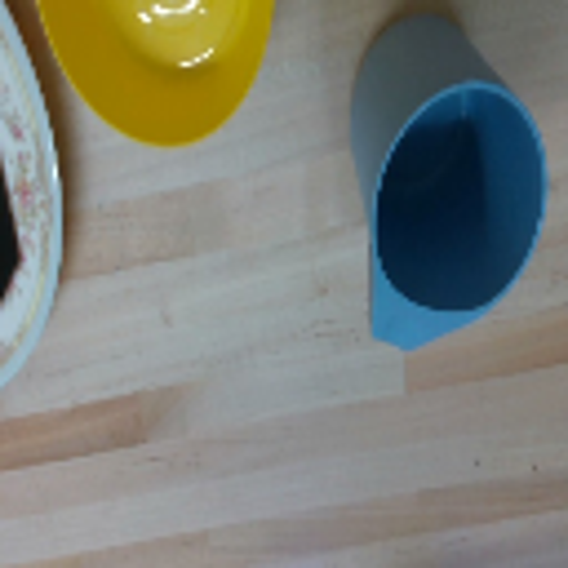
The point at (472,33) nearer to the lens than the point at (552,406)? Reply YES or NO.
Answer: YES
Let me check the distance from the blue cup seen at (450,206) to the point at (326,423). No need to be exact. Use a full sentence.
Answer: Measured in 3D, the distance from the blue cup seen at (450,206) to the point at (326,423) is 157 mm.
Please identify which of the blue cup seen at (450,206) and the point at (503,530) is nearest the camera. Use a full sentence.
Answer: Between the point at (503,530) and the blue cup seen at (450,206), the nearer to the camera turns out to be the blue cup seen at (450,206).
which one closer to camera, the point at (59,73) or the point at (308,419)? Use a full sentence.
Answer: In the depth comparison of the point at (59,73) and the point at (308,419), the closer one is the point at (59,73).
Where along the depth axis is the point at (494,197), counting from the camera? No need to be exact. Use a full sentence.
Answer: In camera coordinates, the point at (494,197) has a depth of 296 mm.
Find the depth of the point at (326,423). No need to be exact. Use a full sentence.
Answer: In this image, the depth of the point at (326,423) is roughly 410 mm.
